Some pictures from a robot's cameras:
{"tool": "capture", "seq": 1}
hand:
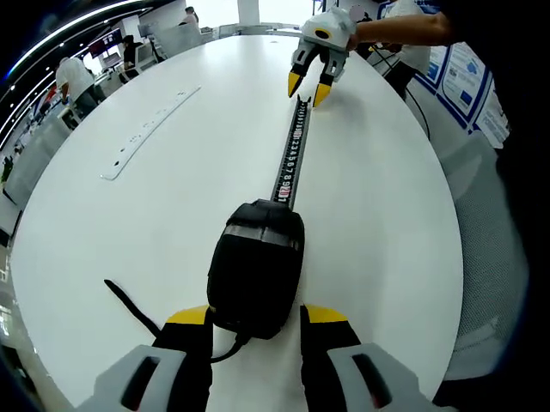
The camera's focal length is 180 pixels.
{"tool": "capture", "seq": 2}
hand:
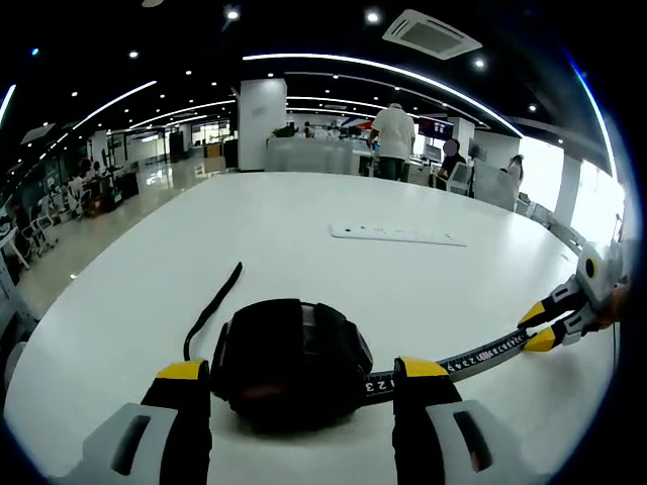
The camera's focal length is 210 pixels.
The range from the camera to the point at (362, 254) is 31.3 centimeters.
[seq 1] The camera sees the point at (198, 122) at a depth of 26.7 centimeters.
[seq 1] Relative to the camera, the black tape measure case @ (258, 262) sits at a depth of 7.7 centimeters.
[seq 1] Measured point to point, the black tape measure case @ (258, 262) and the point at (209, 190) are 14.6 centimeters apart.
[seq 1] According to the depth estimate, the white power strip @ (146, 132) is 26.6 centimeters from the camera.
